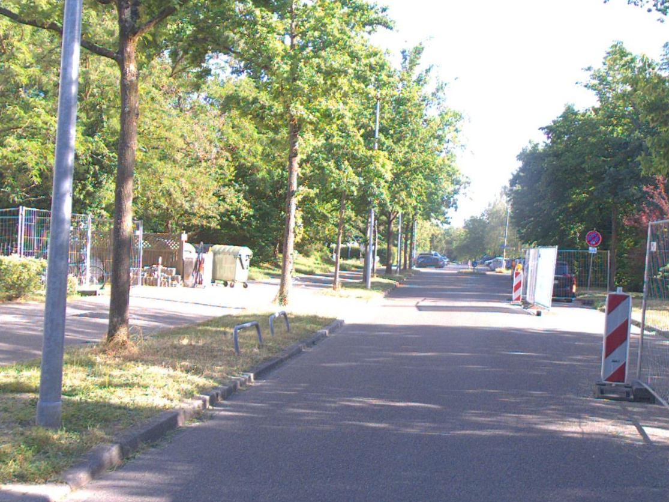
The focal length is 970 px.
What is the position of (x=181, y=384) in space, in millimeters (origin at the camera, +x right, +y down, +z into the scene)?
(-1659, 1369, 10501)

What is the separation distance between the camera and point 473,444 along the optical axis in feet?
26.5

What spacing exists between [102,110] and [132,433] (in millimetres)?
27485

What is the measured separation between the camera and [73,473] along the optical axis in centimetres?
662

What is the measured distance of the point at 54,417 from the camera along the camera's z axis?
782cm

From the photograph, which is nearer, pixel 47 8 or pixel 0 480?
pixel 0 480

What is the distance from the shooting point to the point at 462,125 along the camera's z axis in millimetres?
71380

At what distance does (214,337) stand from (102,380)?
5.70 m

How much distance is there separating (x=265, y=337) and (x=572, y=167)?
113 feet

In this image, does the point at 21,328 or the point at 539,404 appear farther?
the point at 21,328

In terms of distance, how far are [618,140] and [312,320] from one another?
30972mm

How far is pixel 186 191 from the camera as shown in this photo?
4022 cm

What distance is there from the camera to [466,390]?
11.4 metres

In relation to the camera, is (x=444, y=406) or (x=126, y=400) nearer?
(x=126, y=400)

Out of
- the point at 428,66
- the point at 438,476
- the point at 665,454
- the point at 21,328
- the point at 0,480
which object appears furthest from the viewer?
the point at 428,66

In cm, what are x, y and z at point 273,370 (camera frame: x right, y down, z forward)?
(-82, 155, 1323)

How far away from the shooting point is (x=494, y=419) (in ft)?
30.7

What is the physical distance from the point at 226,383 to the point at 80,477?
448 centimetres

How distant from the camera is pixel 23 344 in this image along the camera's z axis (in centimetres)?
1349

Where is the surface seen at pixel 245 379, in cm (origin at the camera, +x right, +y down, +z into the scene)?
(-107, 146, 1155)

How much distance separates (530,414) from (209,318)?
11.2m

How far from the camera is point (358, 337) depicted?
1880cm

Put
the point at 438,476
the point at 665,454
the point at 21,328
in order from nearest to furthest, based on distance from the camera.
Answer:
1. the point at 438,476
2. the point at 665,454
3. the point at 21,328
